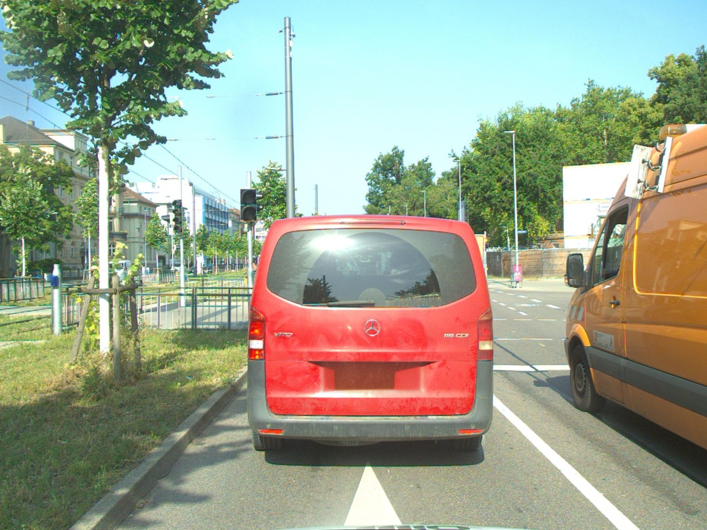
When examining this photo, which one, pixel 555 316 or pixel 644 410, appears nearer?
pixel 644 410

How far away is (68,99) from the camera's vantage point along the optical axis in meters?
8.38

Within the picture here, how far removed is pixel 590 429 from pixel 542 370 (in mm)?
3790

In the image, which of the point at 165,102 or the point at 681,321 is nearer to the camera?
the point at 681,321

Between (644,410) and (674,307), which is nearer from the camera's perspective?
(674,307)

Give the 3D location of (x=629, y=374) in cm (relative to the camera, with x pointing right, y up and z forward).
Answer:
(248, -94, 635)

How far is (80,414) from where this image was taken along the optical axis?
6731mm

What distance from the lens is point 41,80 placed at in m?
8.16

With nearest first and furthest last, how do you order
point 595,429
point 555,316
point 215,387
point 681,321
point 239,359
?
point 681,321
point 595,429
point 215,387
point 239,359
point 555,316

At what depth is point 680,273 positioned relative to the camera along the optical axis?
17.6ft

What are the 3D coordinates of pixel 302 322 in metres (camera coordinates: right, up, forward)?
(-0.36, -0.38, 4.99)

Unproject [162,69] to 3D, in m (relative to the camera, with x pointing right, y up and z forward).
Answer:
(-2.14, 2.09, 8.06)

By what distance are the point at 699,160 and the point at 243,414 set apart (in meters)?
4.67

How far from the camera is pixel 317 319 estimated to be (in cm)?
495

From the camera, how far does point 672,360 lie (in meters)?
5.47

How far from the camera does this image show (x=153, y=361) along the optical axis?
1043 cm

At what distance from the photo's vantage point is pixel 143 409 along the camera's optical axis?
6956 mm

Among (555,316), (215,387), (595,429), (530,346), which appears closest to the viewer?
(595,429)

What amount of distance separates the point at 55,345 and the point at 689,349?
1048cm

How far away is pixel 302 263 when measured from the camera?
500 centimetres

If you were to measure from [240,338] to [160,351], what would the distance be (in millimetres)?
2326

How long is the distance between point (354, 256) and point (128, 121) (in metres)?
4.15

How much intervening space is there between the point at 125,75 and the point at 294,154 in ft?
54.4
